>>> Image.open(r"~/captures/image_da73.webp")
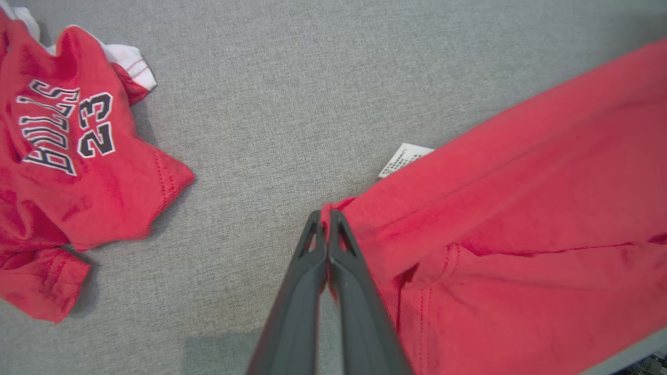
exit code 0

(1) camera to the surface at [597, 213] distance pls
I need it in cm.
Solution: It's 16.1 centimetres away.
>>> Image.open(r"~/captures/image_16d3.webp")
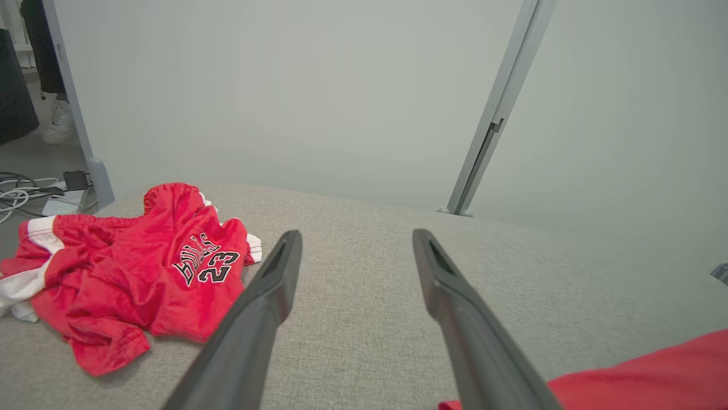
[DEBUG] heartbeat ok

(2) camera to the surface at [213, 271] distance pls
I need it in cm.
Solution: The depth is 24.7 centimetres.
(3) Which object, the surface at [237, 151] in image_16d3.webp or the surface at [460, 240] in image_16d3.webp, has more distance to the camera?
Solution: the surface at [237, 151] in image_16d3.webp
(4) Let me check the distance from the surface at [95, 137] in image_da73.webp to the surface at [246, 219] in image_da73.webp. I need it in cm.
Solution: They're about 9.4 centimetres apart.
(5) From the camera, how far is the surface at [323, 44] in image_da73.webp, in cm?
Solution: The depth is 17.9 centimetres.
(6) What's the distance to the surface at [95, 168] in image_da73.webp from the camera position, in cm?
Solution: It's about 13.9 centimetres away.
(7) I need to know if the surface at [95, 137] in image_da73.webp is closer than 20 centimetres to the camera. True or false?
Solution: true
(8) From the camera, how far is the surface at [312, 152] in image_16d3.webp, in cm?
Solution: It's 70.0 centimetres away.
